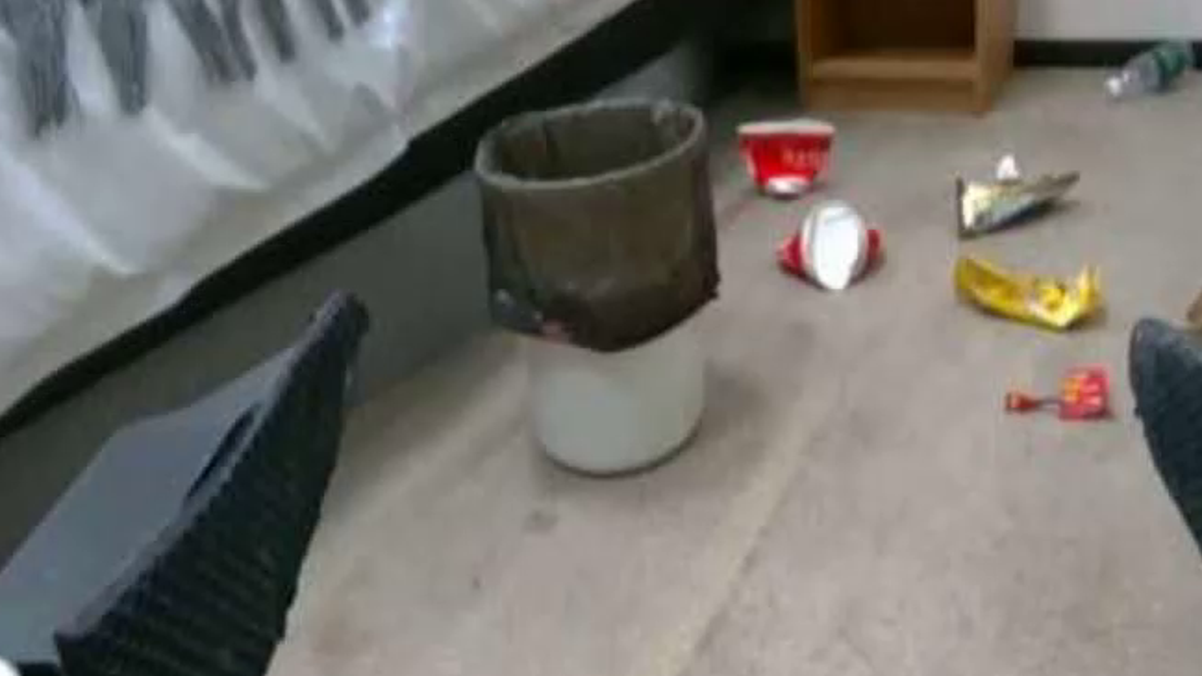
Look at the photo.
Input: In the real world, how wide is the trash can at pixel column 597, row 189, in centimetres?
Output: That'd be about 23.7 cm.
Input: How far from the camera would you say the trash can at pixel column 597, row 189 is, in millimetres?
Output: Looks like 857 mm.
